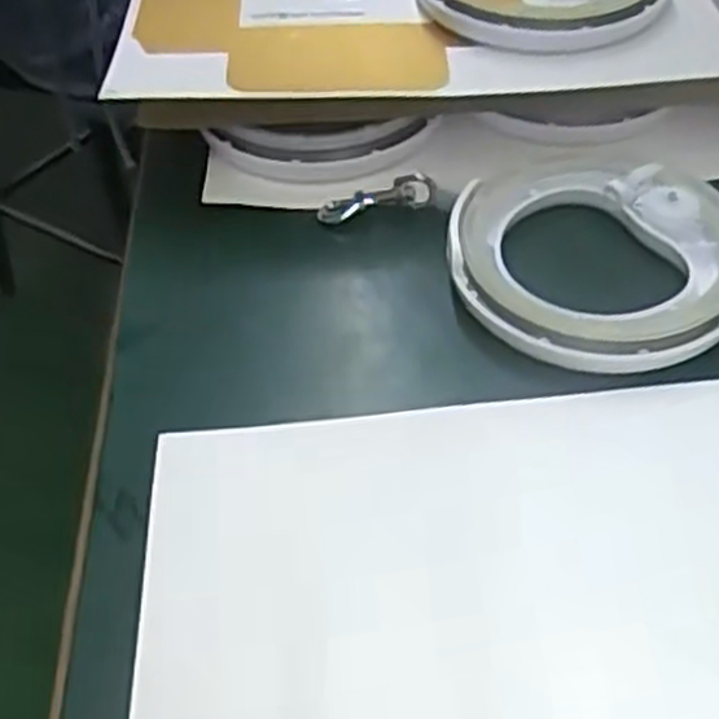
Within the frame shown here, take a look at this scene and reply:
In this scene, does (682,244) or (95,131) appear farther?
(95,131)

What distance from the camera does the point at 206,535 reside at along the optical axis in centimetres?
40.6

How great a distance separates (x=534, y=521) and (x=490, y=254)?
0.377 feet

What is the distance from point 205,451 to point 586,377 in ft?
0.50

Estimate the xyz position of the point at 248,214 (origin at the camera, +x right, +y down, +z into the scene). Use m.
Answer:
(-0.054, -0.071, 0.478)

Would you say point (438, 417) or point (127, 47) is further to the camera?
point (127, 47)

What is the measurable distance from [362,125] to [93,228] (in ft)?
3.24

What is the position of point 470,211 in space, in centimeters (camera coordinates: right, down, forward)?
(5.0, -6.6, 43.1)

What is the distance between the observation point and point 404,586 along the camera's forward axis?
1.360 ft

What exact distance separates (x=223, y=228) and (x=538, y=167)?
15.5 centimetres

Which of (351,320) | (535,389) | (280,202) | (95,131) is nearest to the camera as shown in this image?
(535,389)

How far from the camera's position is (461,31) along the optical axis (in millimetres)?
474

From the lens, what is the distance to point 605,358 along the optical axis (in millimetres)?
379

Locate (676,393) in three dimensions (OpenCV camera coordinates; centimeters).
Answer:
(12.8, 1.4, 38.6)

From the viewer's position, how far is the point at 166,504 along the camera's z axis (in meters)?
0.40

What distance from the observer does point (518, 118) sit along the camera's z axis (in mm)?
483

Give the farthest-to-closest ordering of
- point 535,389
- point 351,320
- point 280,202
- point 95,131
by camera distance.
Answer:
1. point 95,131
2. point 280,202
3. point 351,320
4. point 535,389

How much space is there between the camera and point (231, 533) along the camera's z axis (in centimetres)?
40.8

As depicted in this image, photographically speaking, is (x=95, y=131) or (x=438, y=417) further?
(x=95, y=131)

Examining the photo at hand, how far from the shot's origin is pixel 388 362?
40.6cm

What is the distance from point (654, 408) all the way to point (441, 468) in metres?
0.09

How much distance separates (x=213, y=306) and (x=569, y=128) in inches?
7.86

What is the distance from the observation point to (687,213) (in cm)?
42.2
